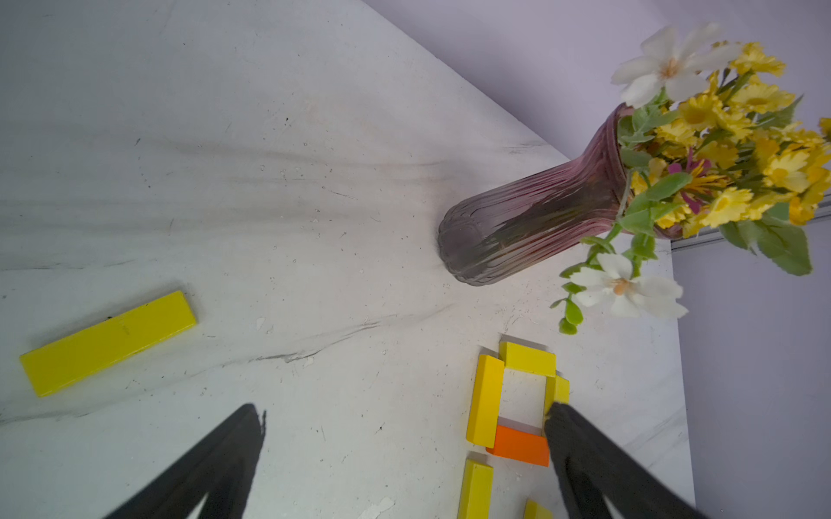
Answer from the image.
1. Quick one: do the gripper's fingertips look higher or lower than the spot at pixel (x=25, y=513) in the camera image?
Higher
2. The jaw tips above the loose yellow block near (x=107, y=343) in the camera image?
No
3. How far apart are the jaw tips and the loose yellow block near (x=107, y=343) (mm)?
Around 245 millimeters
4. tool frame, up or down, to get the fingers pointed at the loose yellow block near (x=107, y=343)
Down
